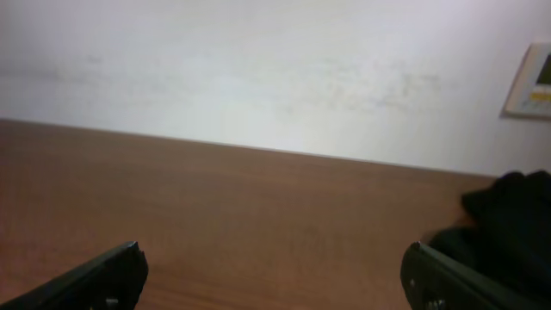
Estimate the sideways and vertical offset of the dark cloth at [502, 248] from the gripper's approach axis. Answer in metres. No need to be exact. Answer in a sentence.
To center the dark cloth at [502, 248] on the tool axis, the gripper moves 0.26 m to the right and 0.16 m down.
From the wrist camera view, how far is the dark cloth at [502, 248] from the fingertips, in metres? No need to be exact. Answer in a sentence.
Right now, the dark cloth is 0.36 m from the gripper tips.
